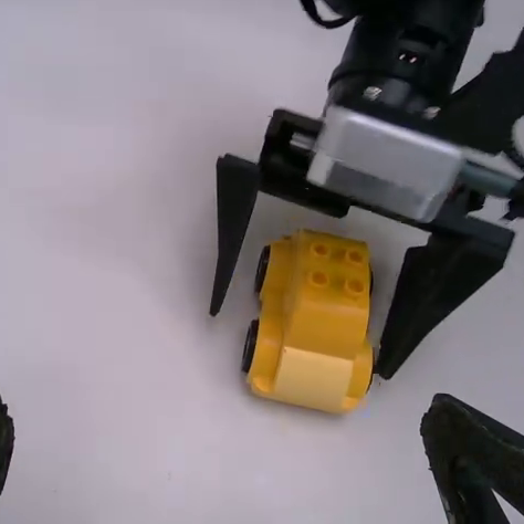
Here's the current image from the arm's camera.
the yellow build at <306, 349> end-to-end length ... 84 mm
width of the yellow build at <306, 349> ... 51 mm
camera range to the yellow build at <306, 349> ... 194 mm
